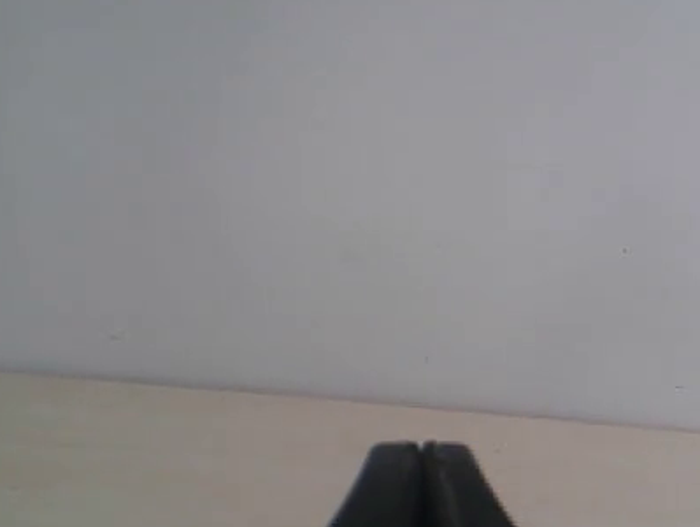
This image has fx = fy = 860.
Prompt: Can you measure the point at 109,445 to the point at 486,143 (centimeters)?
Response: About 35.0 cm.

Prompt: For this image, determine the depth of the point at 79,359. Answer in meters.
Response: It's roughly 0.685 m from the lens.

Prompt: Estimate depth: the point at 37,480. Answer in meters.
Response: It's about 0.545 m away.

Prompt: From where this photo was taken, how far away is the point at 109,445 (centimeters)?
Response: The depth is 59.8 cm.

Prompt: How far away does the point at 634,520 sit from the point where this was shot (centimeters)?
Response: Roughly 61.7 cm from the viewpoint.

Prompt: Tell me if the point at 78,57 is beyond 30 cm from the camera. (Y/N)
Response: Y

